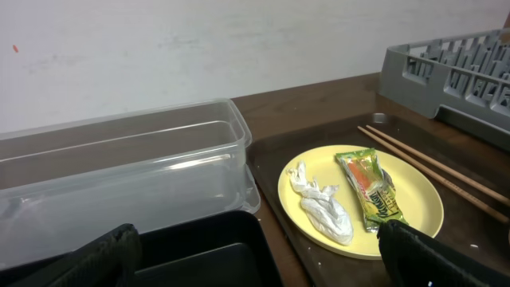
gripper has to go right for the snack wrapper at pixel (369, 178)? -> yes
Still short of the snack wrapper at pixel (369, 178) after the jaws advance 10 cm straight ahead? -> yes
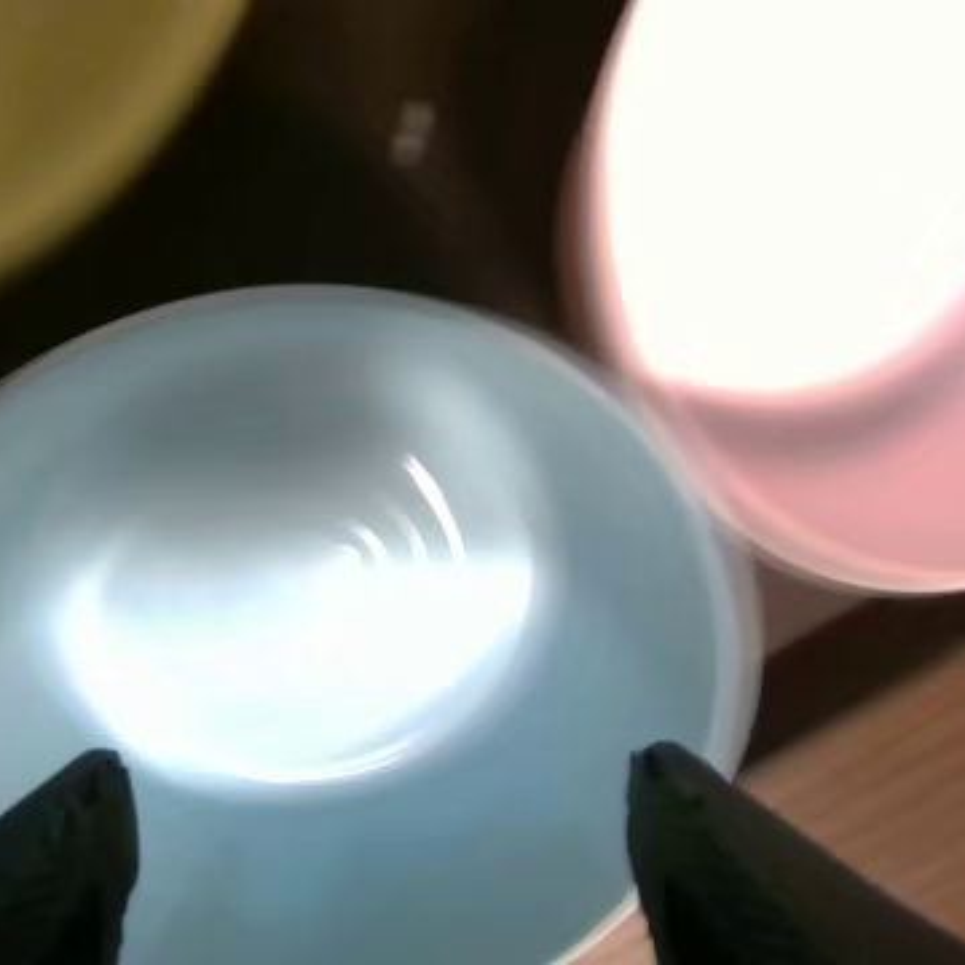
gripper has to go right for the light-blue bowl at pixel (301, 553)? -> no
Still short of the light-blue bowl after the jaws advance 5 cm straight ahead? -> yes
